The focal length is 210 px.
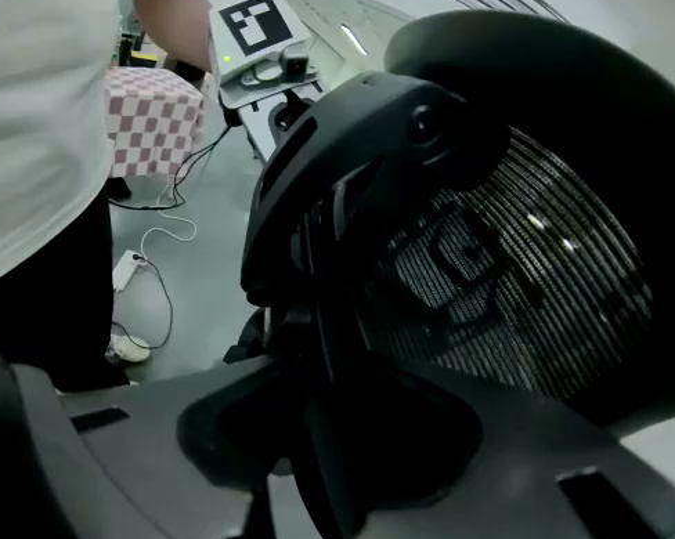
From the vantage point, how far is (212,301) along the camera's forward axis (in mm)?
1055

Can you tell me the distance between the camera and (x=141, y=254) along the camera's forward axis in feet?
3.041

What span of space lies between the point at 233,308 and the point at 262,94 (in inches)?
45.41

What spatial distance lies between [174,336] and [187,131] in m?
1.126

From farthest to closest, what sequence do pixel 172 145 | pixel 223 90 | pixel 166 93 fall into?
pixel 172 145 > pixel 166 93 > pixel 223 90

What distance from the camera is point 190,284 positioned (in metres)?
1.028

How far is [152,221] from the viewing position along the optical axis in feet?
3.485

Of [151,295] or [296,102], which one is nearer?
[296,102]

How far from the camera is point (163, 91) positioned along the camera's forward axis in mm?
637

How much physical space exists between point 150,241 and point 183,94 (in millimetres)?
859

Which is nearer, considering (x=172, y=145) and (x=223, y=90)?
(x=223, y=90)

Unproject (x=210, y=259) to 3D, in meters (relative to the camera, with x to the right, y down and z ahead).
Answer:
(-0.791, -0.054, 1.189)

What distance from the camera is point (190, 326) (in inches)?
36.40

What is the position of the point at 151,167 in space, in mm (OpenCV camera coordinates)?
(-1090, -572, 889)

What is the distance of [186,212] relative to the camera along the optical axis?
4.107 feet

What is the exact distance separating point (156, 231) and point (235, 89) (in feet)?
4.516

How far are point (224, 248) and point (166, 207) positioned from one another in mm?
496

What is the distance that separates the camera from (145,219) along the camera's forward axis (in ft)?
3.418

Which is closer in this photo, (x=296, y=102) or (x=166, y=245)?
(x=296, y=102)

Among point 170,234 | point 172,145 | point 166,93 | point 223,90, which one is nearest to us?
point 223,90

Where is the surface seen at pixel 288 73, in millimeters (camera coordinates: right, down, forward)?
(-46, -184, 147)

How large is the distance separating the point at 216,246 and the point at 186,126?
2.521ft

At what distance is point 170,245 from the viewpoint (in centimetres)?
106.8
